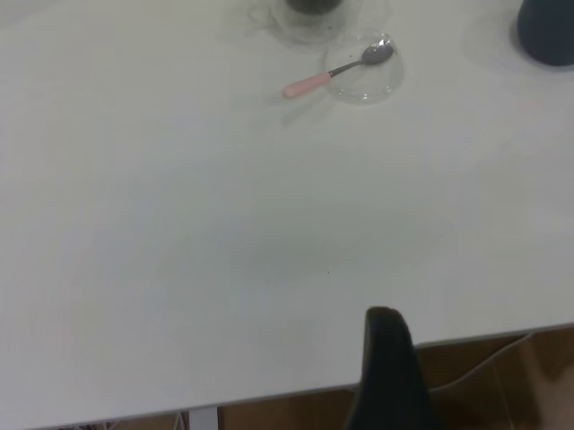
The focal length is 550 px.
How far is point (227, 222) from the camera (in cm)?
51.8
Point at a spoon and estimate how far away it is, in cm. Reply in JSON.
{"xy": [379, 51], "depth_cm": 59.6}
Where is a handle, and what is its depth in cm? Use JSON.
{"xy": [309, 84], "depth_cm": 58.1}
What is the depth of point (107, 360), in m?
0.469
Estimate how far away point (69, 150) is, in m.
0.559
